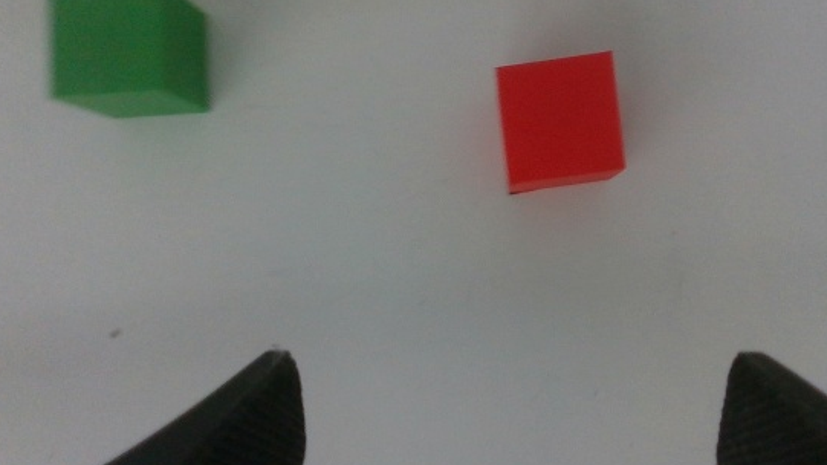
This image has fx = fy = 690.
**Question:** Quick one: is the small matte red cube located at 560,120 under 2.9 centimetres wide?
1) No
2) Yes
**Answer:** 1

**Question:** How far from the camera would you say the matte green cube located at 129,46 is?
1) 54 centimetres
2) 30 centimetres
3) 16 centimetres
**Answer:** 2

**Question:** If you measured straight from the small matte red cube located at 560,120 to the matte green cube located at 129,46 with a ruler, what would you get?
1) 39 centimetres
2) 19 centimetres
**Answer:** 2

